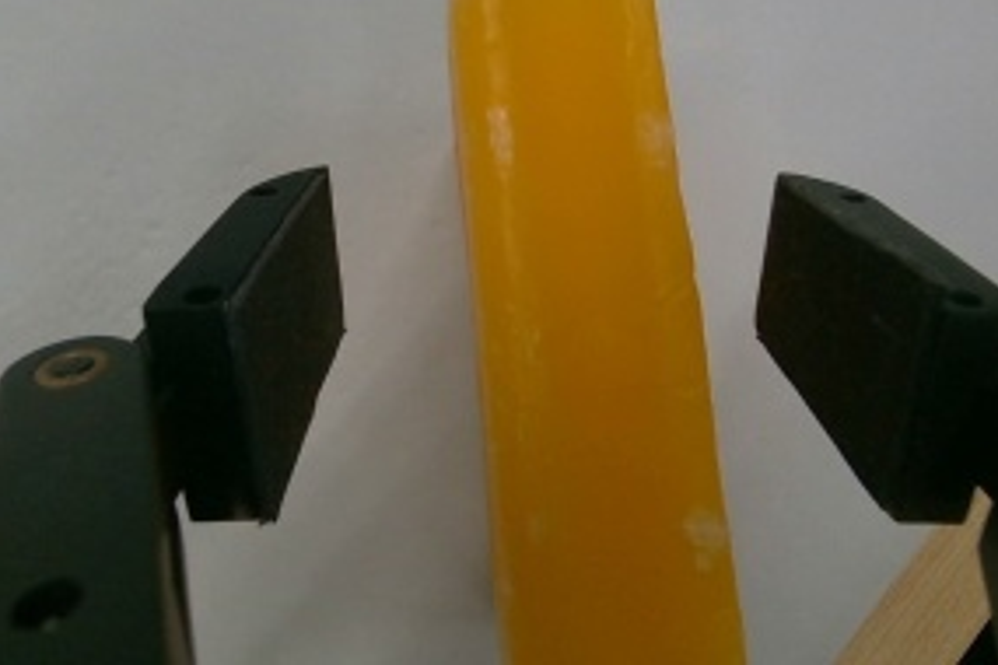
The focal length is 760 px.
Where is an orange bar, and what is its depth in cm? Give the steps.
Location: (618, 589)
Endpoints: (479, 331), (698, 301)
Size in the image = √((698 − 479)² + (331 − 301)²) = 221 px
Real size ≈ 2.8 cm
Distance from the camera = focal length × real size ÷ size in the image = 760 × 2.8 ÷ 221 = 9.6 cm
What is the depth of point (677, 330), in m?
0.10
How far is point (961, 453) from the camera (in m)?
0.08
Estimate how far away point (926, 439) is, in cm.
7.8
